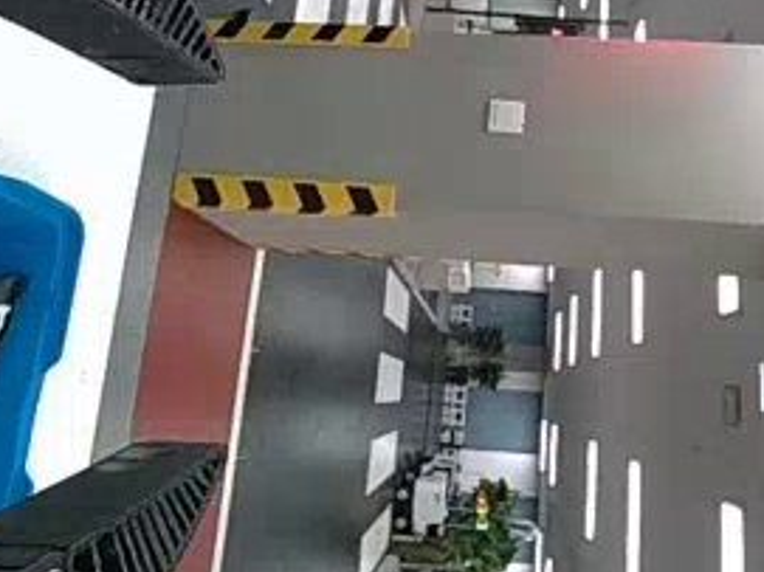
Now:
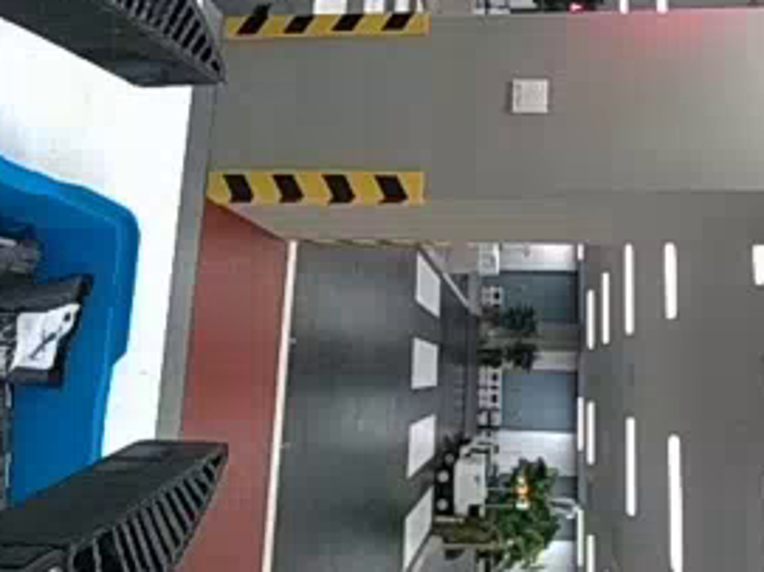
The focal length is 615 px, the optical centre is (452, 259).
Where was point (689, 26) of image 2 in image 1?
[667, 58]
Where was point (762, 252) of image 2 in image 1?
[728, 282]
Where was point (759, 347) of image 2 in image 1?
[721, 377]
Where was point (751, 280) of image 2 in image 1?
[715, 309]
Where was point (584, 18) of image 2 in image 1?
[566, 42]
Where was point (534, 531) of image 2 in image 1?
[492, 552]
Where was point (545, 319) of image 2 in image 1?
[513, 339]
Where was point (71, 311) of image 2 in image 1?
[1, 313]
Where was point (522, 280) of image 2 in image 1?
[492, 299]
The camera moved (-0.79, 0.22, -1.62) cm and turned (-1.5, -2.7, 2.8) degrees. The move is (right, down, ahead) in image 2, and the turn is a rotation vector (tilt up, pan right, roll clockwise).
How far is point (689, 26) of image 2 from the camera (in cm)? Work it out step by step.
Same point in image 1: (667, 58)
Lens distortion: small
With the camera's turn undone = (667, 58) rotated by (1.5, 2.7, -2.8) degrees = (691, 25)
Shift in x = 691 − 689 = 2 px, too small to triangulate
Estimated depth ≈ 212.5 cm
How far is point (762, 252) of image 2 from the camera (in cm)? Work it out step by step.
Same point in image 1: (728, 282)
Lens distortion: small
With the camera's turn undone = (728, 282) rotated by (1.5, 2.7, -2.8) degrees = (764, 252)
Shift in x = 764 − 762 = 2 px, too small to triangulate
Estimated depth ≈ 394.3 cm
